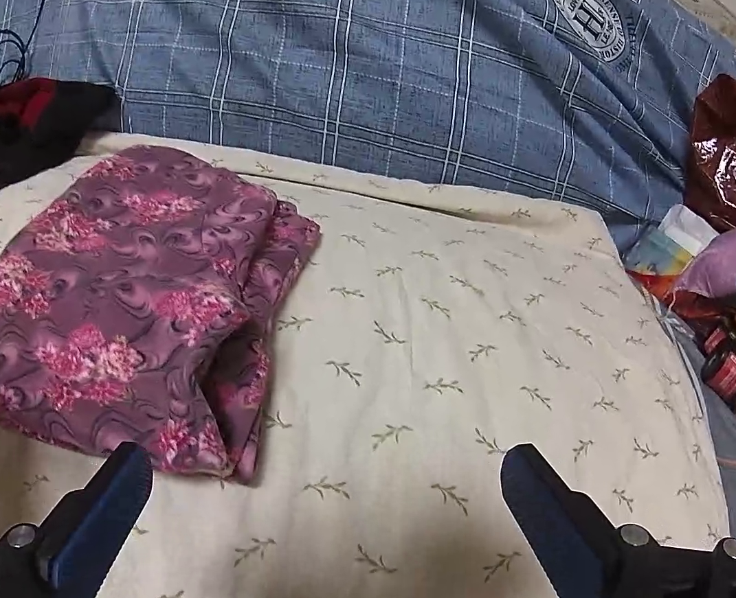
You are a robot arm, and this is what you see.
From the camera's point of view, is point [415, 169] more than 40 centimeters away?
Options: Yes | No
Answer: Yes
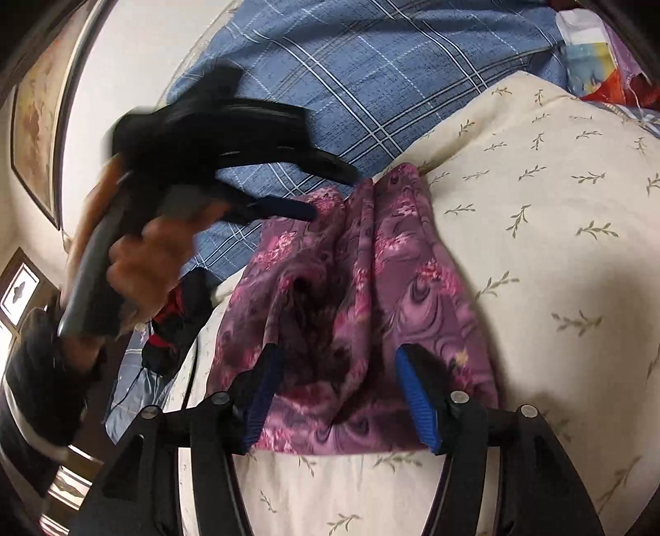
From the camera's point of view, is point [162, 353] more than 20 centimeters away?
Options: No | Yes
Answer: Yes
